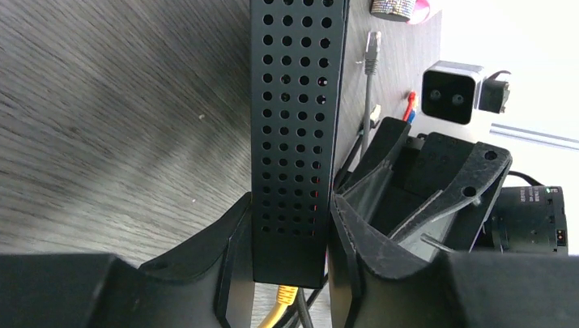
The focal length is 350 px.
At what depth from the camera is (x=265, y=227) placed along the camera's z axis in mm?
126

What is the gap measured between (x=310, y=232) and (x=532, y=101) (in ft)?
2.871

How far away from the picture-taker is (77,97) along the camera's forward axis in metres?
0.122

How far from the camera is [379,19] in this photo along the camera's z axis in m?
0.365

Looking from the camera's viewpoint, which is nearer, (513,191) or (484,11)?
(513,191)

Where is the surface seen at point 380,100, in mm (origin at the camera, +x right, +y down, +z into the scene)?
(117, -81, 444)

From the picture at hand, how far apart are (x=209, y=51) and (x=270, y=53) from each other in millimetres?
80

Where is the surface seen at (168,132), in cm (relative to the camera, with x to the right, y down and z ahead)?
(-5.6, -1.5, 16.1)

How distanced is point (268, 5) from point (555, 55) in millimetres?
759

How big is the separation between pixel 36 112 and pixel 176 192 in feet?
0.248

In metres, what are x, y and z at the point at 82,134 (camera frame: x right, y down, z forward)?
(-0.076, -0.011, 0.127)

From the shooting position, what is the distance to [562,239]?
26.1 cm

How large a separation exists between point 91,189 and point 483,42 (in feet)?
2.494

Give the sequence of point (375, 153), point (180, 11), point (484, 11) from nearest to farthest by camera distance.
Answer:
point (180, 11) < point (375, 153) < point (484, 11)

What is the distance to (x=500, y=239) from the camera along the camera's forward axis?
0.282 metres

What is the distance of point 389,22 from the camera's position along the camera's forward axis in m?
0.399

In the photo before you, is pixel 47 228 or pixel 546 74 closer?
pixel 47 228

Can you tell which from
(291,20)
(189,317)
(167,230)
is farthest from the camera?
(167,230)

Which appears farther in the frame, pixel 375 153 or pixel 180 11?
pixel 375 153

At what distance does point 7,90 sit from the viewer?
0.104 metres

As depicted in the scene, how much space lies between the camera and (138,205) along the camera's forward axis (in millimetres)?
158

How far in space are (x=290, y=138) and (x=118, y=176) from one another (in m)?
0.080

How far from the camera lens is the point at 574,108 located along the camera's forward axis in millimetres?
746
